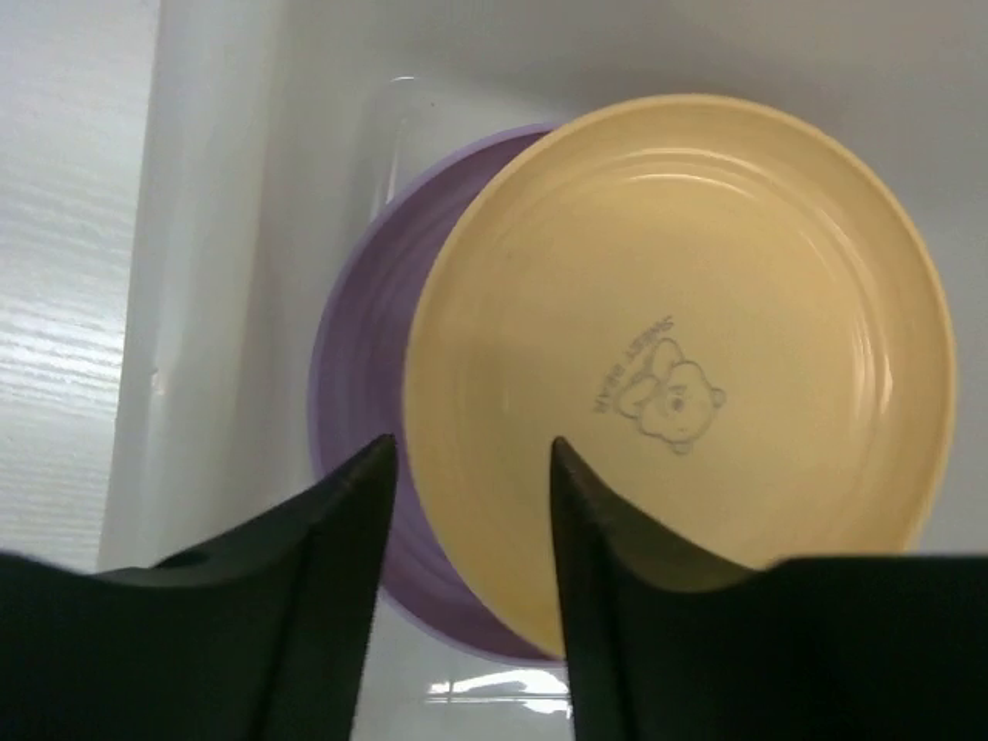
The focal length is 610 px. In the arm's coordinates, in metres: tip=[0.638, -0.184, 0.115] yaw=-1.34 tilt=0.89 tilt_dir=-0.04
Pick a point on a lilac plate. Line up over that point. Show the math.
Lilac plate: pixel (358, 362)
Going straight down, the gripper lands at: (407, 411)
Offset right in the picture ~ -0.021 m
Offset up in the picture ~ 0.020 m
Picture right, in the arm's axes = (cos(yaw), sin(yaw)) = (cos(-1.34), sin(-1.34)) = (0.229, -0.973)
Picture up, in the arm's axes = (-sin(yaw), cos(yaw)) = (0.973, 0.229)
Move = offset right * picture right + offset up * picture up = -0.021 * (0.229, -0.973) + 0.020 * (0.973, 0.229) = (0.015, 0.025) m
Target = tip + move = (0.638, -0.184) + (0.015, 0.025) = (0.653, -0.159) m
Length of the move = sqrt(0.015**2 + 0.025**2) = 0.029 m
Lined up to begin with (within 0.02 m)? 0.029 >= 0.02, so no
